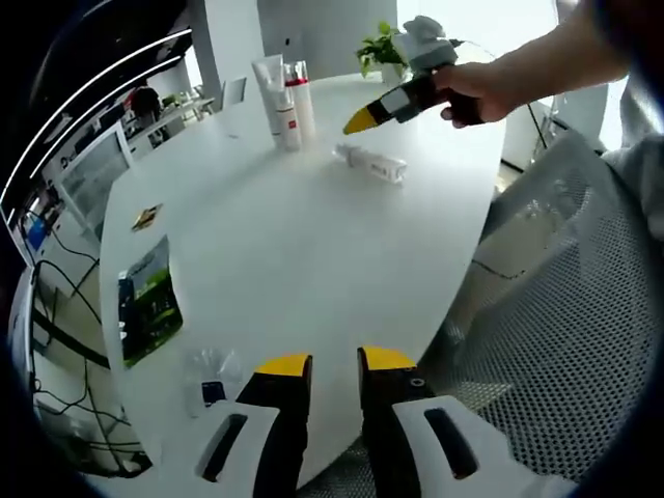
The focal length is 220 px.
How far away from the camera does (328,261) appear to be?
209mm

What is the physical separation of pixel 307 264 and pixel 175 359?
0.166 m

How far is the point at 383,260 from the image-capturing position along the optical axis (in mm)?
205

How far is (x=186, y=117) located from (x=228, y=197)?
459.4 cm

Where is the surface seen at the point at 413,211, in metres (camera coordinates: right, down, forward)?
(0.090, -0.045, 0.245)

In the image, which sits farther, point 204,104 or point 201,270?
point 204,104

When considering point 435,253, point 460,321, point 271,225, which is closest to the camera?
point 460,321

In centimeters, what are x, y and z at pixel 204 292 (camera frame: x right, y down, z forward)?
(-13.5, 4.4, 19.5)

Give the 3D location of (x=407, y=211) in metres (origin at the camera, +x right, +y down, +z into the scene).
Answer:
(0.083, -0.045, 0.246)

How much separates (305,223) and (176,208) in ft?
0.817

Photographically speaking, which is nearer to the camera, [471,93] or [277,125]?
[471,93]

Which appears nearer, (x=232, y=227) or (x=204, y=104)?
(x=232, y=227)

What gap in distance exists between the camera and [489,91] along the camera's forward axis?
0.150 m

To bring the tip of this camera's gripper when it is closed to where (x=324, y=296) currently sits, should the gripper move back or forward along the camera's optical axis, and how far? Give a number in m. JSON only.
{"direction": "forward", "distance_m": 0.063}

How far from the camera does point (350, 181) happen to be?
0.291 m

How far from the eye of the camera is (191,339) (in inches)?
6.39

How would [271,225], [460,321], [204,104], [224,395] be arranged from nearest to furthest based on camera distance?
[224,395] < [460,321] < [271,225] < [204,104]

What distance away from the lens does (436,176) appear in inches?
11.42

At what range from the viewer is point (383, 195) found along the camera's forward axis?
0.875ft

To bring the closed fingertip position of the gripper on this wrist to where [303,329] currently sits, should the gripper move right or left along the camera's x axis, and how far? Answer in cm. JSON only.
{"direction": "left", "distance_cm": 2.4}

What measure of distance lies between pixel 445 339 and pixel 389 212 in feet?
0.496

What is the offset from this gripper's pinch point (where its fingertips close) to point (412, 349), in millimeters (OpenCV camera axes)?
(61, 27, 27)

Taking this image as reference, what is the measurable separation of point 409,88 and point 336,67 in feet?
9.240

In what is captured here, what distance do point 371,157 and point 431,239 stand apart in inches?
5.53

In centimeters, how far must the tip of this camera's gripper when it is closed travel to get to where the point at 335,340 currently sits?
4.3

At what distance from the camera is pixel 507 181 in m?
1.548

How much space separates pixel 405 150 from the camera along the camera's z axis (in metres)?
0.344
